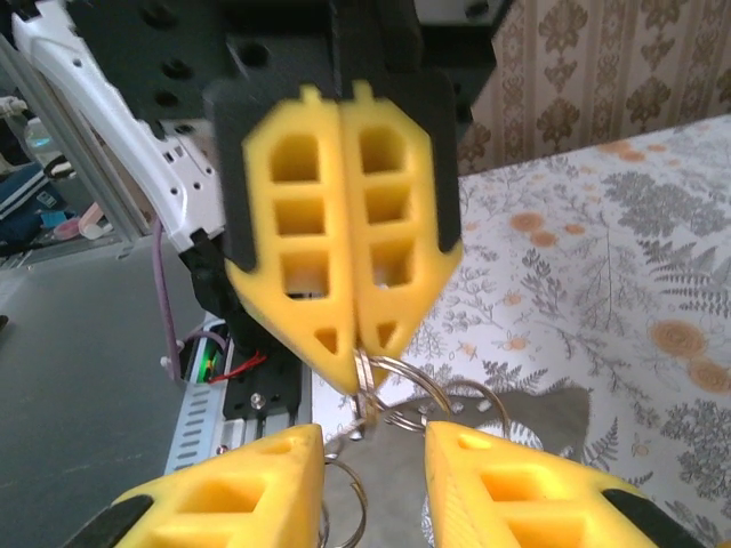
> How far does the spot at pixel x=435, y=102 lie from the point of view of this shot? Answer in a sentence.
Its depth is about 9.6 centimetres.
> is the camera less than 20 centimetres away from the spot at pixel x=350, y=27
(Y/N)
Y
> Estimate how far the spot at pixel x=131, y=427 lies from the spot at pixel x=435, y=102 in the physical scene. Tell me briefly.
Around 44.7 centimetres, point to point.
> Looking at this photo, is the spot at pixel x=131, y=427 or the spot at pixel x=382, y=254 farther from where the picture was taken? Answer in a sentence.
The spot at pixel x=131, y=427 is further.
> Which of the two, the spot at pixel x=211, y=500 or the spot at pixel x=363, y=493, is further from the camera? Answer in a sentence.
The spot at pixel x=363, y=493 is more distant.
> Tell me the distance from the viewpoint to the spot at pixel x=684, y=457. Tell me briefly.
Looks like 30.3 centimetres.
